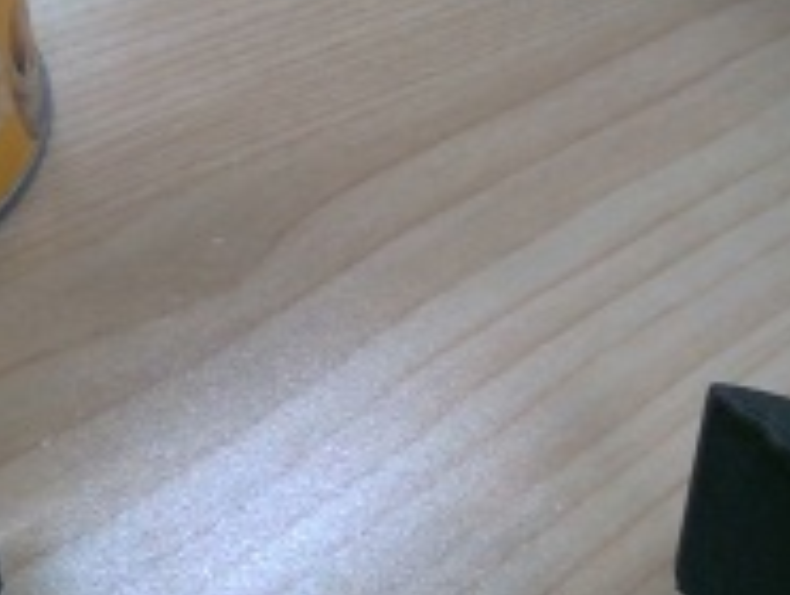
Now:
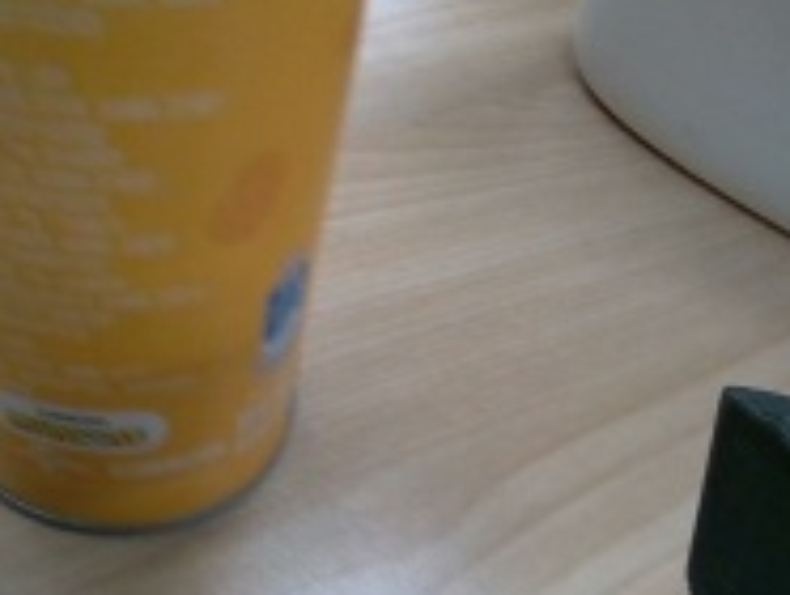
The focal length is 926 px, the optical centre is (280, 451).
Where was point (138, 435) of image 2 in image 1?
out of view
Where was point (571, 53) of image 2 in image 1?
out of view
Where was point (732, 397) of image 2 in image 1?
on the gripper
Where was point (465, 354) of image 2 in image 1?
[288, 48]
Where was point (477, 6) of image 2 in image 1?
out of view
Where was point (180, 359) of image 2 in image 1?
out of view
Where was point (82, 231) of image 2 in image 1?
out of view
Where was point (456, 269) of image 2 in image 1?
out of view
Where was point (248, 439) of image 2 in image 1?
out of view
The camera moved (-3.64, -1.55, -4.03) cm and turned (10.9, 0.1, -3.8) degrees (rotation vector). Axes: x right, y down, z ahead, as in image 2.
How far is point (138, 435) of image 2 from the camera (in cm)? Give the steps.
In image 1: out of view, so can't triangulate
Depth by eye: about 14.7 cm
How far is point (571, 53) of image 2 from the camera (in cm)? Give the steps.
In image 1: out of view, so can't triangulate
Depth by eye: about 28.6 cm
